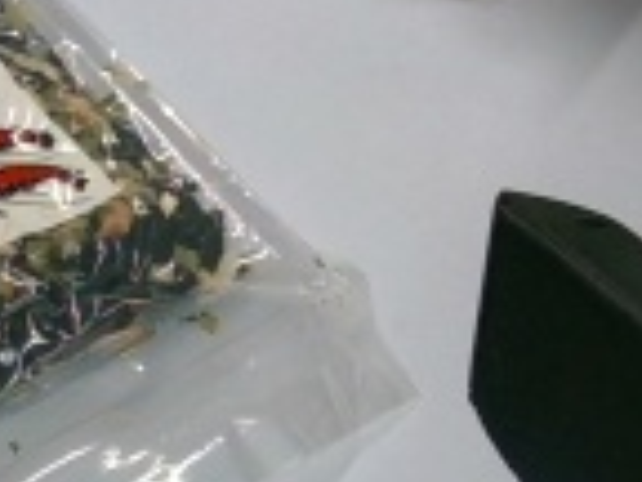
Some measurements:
(1) whats closer to the camera the spot at pixel (60,225) or the spot at pixel (46,435)
Solution: The spot at pixel (46,435).
(2) Need the closer of the spot at pixel (514,55) and the spot at pixel (189,403) to the camera.
Solution: The spot at pixel (189,403).
(3) Where along the depth axis is the spot at pixel (260,417), counting from the camera? Round it.
Solution: 0.23 m.
